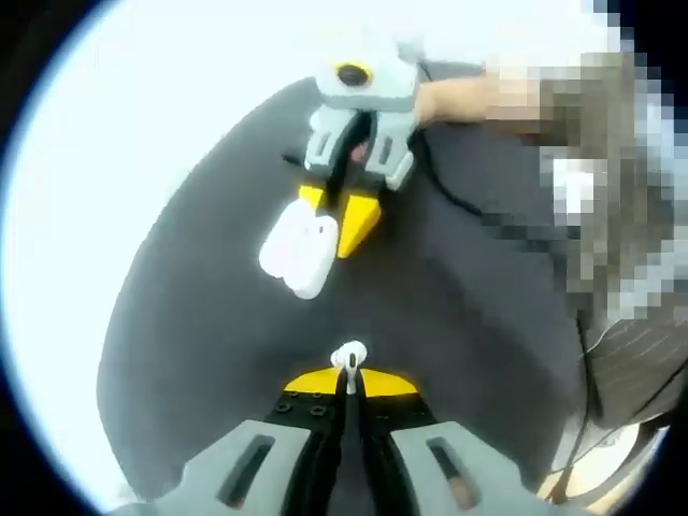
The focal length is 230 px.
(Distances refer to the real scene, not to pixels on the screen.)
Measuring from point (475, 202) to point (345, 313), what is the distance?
14.1 centimetres

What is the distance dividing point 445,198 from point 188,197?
1.432 ft

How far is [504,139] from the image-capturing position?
19.9cm

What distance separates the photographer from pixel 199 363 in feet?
0.539

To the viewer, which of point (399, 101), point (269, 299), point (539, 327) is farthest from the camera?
point (269, 299)

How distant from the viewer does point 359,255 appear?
0.175 metres

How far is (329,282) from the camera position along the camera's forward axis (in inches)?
6.73

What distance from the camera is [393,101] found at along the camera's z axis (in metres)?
0.137

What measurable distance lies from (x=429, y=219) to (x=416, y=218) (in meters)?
0.011

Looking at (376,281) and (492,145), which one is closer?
(376,281)

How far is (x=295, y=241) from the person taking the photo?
14.7cm

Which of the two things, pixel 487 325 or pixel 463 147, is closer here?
pixel 487 325

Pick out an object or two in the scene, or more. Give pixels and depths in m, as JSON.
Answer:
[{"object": "case", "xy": [299, 245], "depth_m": 0.148}, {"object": "white earphone", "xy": [347, 358], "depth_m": 0.122}]

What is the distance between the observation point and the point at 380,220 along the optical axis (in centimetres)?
18.6

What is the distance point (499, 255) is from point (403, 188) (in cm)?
10.3

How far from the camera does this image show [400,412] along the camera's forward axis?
6.8 cm

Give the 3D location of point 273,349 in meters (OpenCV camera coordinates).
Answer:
(-0.059, 0.064, 0.155)

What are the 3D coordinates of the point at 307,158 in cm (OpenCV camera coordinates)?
(-3.7, -8.8, 17.2)
